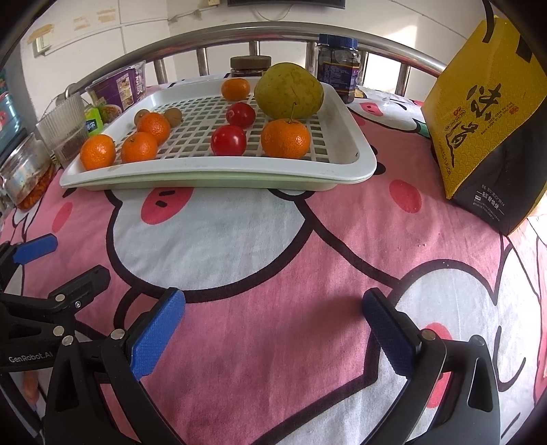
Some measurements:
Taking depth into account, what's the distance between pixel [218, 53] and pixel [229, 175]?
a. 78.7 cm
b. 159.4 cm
b. 159.4 cm
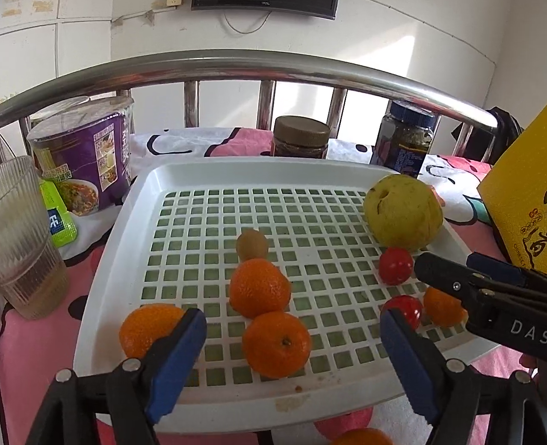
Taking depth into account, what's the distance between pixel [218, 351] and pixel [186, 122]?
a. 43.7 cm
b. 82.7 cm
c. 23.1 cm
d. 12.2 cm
a. 43.7 cm
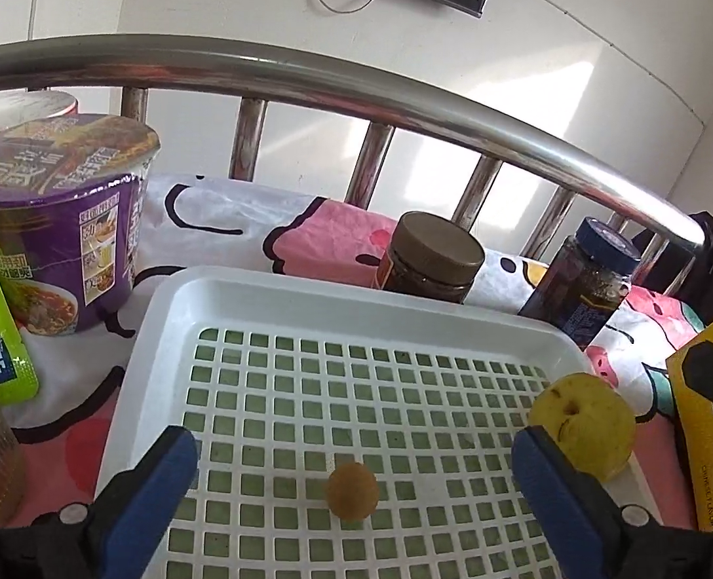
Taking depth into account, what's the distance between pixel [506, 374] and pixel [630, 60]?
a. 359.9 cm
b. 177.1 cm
b. 177.1 cm
